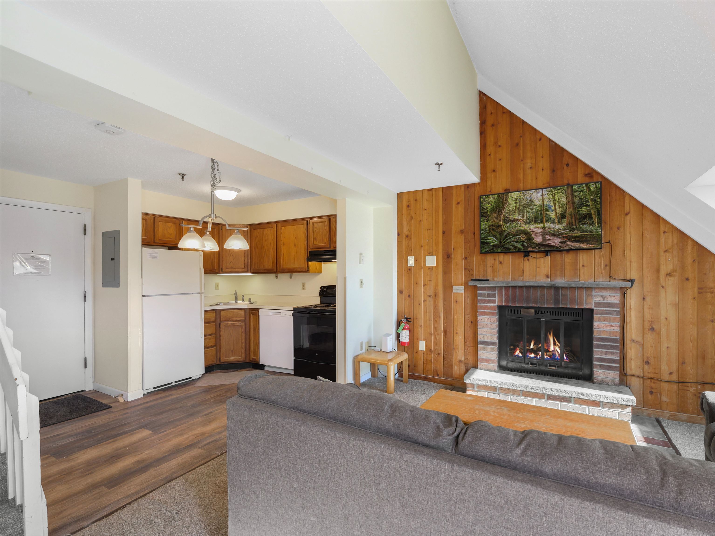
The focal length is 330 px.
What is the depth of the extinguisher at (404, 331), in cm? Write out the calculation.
Edges: (405, 317), (403, 346)
Actual span ≈ 37.3 cm
Apparent span = √((405 − 403)² + (346 − 317)²) = 29 px
Distance = focal length × actual span / apparent span = 330 × 37.3 / 29 = 424.4 cm
